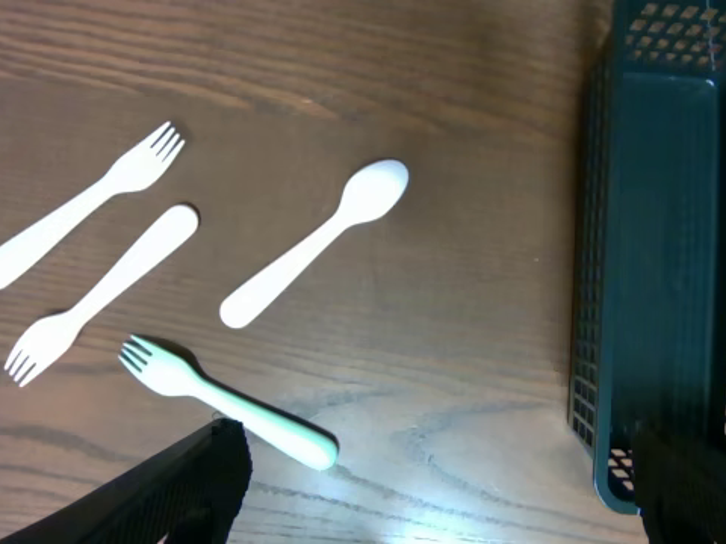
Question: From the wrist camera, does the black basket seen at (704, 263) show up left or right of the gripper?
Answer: Right

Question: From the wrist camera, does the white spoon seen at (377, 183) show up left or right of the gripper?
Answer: Left

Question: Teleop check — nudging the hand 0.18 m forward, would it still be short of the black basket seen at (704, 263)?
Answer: Yes

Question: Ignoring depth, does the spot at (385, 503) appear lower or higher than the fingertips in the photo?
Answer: Lower

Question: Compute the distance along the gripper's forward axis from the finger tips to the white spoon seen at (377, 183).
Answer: Approximately 25.5 cm

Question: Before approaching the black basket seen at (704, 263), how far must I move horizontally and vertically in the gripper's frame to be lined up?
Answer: Right by 19.4 cm, down by 7.6 cm

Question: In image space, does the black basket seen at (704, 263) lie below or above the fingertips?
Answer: Above

